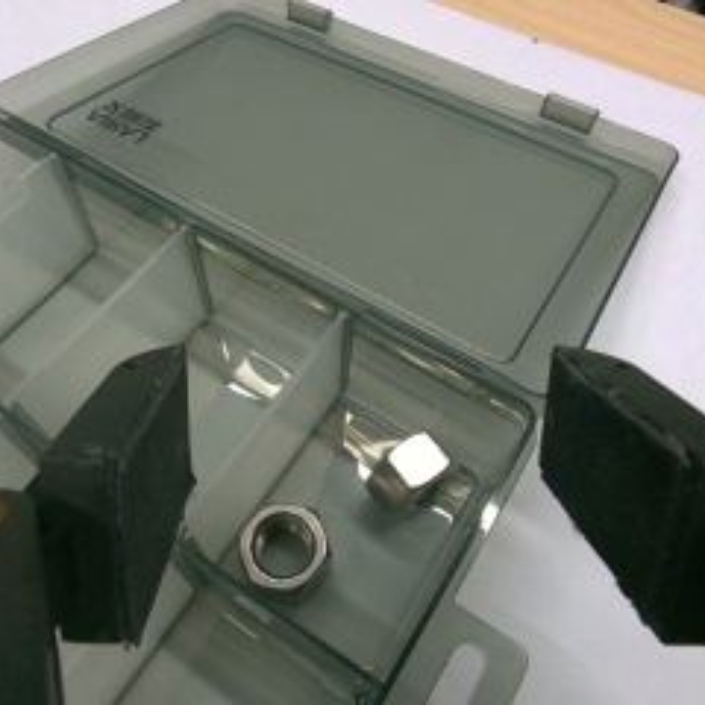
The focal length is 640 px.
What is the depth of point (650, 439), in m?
0.07
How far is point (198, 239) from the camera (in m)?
0.17
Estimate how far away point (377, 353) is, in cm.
18.9
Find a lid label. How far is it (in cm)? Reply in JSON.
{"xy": [113, 116], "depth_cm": 22.9}
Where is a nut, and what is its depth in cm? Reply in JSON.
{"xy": [280, 521], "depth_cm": 15.4}
